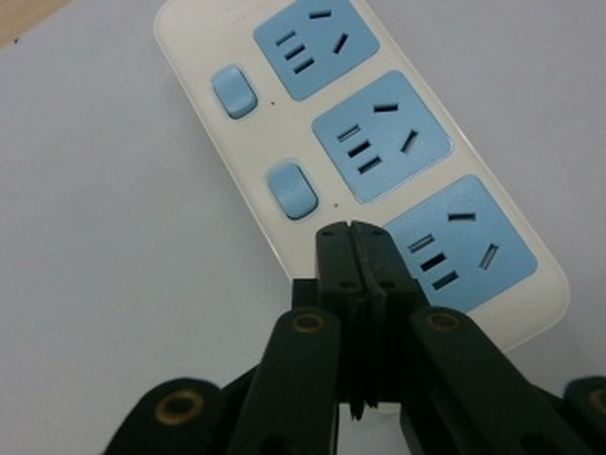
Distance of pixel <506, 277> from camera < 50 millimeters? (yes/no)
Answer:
no
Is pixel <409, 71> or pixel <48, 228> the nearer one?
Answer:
pixel <409, 71>
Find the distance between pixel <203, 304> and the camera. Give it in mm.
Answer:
about 166 millimeters
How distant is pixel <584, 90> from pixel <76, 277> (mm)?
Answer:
about 218 millimeters
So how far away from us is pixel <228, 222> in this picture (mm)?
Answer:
about 169 millimeters
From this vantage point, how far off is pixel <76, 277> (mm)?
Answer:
about 180 millimeters
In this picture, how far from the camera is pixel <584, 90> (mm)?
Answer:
about 148 millimeters
